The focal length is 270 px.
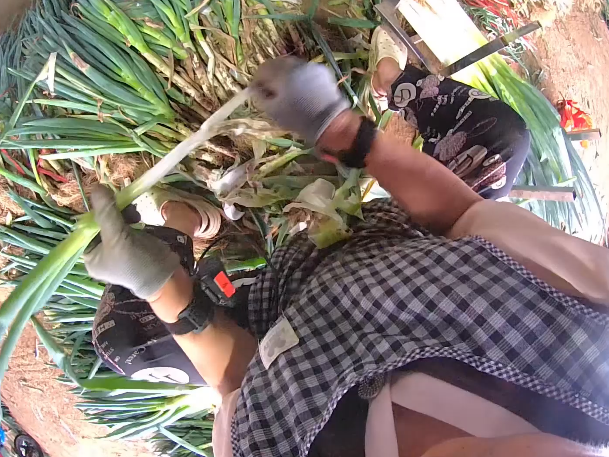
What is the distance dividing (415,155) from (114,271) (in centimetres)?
36.0

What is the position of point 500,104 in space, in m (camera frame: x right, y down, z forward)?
(0.343, -0.211, 0.334)

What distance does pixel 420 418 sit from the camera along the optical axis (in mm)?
134

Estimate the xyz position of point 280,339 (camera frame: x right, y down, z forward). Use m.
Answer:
(-0.023, 0.104, 0.236)

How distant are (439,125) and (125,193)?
1.852ft

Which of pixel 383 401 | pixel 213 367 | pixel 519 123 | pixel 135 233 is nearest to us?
pixel 383 401

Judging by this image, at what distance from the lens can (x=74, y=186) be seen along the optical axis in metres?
0.545

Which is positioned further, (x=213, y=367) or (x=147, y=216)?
(x=147, y=216)

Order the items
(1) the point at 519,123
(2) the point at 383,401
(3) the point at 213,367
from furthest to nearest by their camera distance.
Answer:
(1) the point at 519,123
(3) the point at 213,367
(2) the point at 383,401

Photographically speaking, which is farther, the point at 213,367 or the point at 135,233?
the point at 213,367

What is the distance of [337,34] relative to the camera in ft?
2.160

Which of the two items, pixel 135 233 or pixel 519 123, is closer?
pixel 135 233

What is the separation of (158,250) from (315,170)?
0.404 m

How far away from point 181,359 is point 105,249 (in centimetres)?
20.5

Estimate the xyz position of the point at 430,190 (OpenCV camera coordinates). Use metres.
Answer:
(0.154, -0.046, 0.298)

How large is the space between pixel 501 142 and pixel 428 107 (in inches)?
7.78

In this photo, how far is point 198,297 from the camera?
0.926ft

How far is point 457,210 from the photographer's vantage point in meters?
0.300

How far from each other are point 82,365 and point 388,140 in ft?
3.578

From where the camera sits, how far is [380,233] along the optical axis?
1.298 feet

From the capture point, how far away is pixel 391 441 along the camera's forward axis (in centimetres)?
12.8

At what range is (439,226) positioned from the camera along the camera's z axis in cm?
33.3

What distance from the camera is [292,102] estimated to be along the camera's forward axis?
265 millimetres
